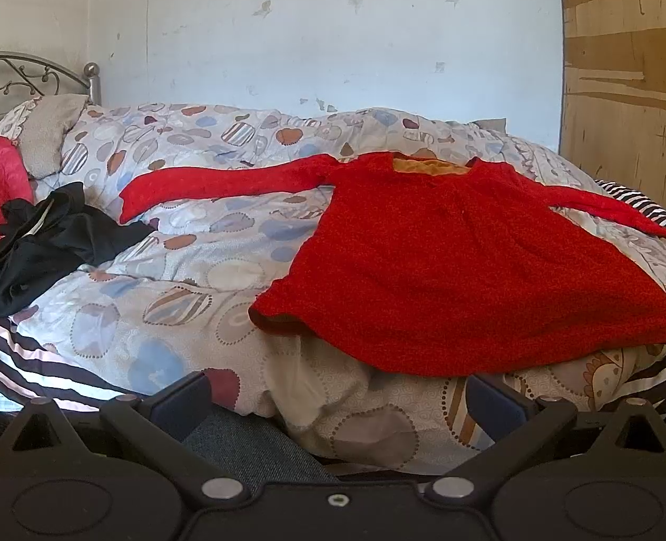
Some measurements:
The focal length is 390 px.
pixel <81, 49> depth value - 1.5 meters
camera depth of pixel <505, 87> - 1.6 meters
pixel <32, 211> camera distance - 0.6 meters
pixel <348, 447> depth (from camera) - 0.3 meters
